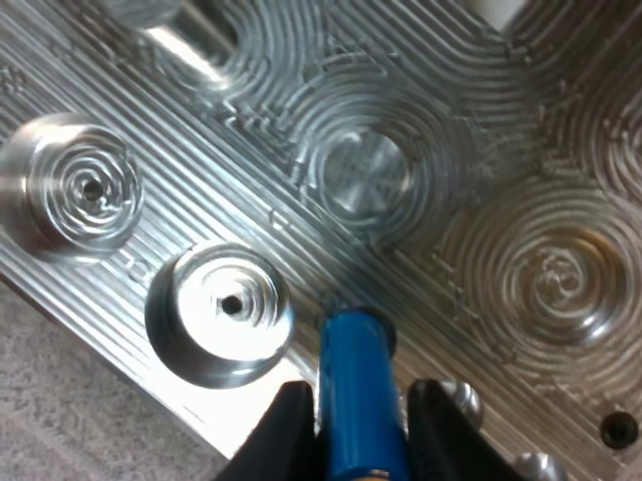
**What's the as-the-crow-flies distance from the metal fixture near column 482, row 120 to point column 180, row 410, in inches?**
4.4 in

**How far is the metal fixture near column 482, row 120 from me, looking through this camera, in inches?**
6.1 in

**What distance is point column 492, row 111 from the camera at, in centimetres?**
15.4 cm

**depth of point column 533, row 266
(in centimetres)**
15.9 cm

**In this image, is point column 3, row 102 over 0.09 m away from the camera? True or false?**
true

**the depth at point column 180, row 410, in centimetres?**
16.9 cm

